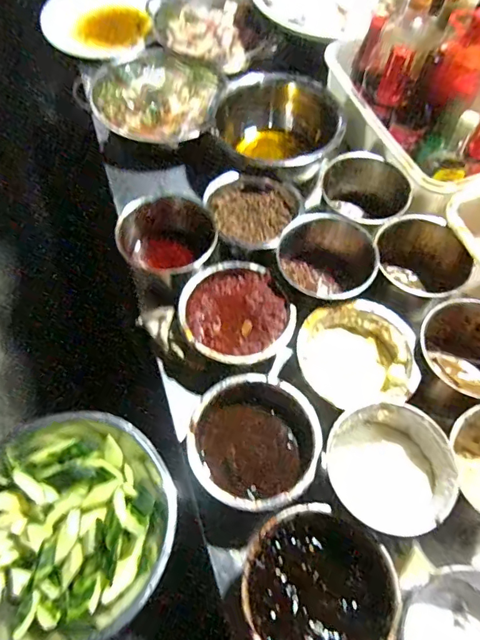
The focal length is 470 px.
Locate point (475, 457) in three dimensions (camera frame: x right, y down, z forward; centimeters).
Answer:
(33.6, 19.6, 67.4)

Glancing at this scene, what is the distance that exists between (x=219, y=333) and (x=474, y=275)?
15.71 inches

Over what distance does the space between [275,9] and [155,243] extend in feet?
2.122

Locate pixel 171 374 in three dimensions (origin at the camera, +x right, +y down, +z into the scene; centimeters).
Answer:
(-10.3, 8.1, 71.1)

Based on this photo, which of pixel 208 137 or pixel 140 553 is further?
pixel 208 137

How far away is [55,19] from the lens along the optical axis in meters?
1.156

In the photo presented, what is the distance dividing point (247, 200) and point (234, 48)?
478 mm

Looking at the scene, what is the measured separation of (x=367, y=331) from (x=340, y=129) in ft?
1.245

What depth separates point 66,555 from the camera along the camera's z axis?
1.392ft

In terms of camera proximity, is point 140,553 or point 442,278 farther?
point 442,278

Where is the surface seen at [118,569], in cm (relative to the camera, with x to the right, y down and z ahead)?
(-10.9, 22.5, 42.5)

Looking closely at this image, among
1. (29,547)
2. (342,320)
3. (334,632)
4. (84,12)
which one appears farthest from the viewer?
(84,12)

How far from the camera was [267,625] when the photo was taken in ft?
1.762

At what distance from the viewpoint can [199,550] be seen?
0.608 m

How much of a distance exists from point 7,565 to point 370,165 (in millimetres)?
778

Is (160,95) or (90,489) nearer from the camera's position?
(90,489)

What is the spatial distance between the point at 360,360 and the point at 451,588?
0.306 metres

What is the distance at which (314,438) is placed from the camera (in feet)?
2.012

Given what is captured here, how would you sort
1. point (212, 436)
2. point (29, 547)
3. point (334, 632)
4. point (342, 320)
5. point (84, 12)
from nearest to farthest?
point (29, 547) < point (334, 632) < point (212, 436) < point (342, 320) < point (84, 12)

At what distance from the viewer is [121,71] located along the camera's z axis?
0.989m

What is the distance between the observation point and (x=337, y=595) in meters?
0.558

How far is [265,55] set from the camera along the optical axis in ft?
3.523

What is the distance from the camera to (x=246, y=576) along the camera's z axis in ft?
1.727
